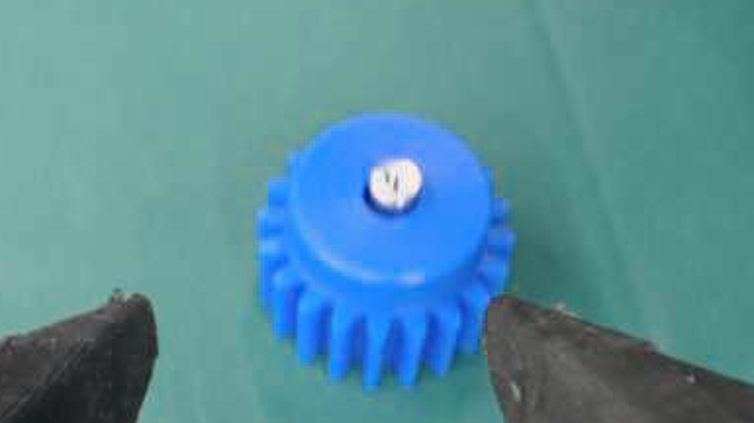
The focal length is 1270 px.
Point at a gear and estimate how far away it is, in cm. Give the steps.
Pixel: (384, 241)
Opposite edges: (379, 114), (392, 370)
Span in the image = √((392 − 379)² + (370 − 114)²) = 256 px
Physical span ≈ 6.5 cm
Distance from the camera = focal length × physical span / span in the image = 1270 × 6.5 / 256 = 32.2 cm
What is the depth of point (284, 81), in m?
0.38
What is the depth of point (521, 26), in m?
0.39
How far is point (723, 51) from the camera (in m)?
0.39
